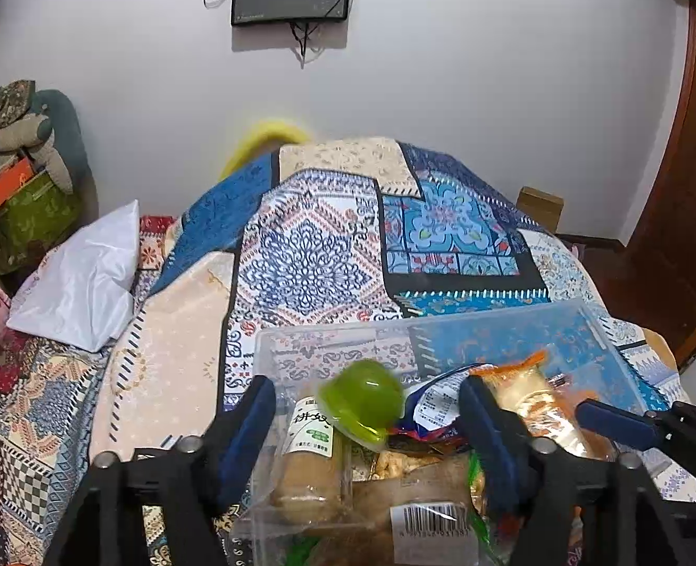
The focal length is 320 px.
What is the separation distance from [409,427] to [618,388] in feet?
0.53

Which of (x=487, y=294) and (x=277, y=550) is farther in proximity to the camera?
(x=487, y=294)

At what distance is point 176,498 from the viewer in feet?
0.17

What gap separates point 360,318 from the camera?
32.7cm

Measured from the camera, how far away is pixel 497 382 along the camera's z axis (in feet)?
0.52

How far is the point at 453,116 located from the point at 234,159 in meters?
0.89

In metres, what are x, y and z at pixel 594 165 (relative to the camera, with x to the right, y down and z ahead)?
(1.291, -0.646, 1.254)

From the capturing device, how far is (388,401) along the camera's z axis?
0.17 m

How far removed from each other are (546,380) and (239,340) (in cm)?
24.6

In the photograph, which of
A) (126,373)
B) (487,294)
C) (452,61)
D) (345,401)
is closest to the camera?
(345,401)

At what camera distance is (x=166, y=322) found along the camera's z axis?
28.6 cm

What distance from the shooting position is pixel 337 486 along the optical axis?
0.12 meters

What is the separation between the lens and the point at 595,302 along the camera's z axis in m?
0.39

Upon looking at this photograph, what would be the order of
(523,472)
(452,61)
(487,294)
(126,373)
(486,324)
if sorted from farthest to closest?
(452,61)
(487,294)
(126,373)
(486,324)
(523,472)

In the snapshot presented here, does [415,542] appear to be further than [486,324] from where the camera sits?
No

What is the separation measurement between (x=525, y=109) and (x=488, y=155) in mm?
284

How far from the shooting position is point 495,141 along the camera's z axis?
119.7 centimetres

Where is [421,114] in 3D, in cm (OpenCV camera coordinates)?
(27.7, -66.6, 112.1)

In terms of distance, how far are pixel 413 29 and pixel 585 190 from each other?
48.60 inches

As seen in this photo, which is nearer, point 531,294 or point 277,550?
point 277,550

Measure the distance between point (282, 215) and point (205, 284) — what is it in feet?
0.40

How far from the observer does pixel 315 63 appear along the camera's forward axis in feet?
3.17

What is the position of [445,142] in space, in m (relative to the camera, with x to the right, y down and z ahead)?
(0.395, -0.586, 1.205)
